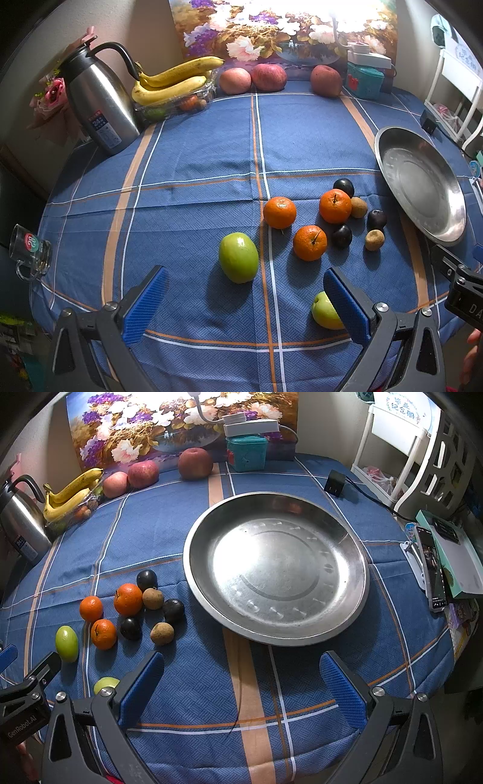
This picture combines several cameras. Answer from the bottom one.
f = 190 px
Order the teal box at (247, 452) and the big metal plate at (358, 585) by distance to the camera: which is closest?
The nearer one is the big metal plate.
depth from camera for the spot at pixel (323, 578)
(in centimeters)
Approximately 22.7cm.
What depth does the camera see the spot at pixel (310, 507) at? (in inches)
Estimated at 9.8in.
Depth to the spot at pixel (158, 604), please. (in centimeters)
Roughly 19.7cm.
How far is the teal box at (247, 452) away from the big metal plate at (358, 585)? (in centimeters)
The distance is about 34.0cm.
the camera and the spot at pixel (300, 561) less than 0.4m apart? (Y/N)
Y
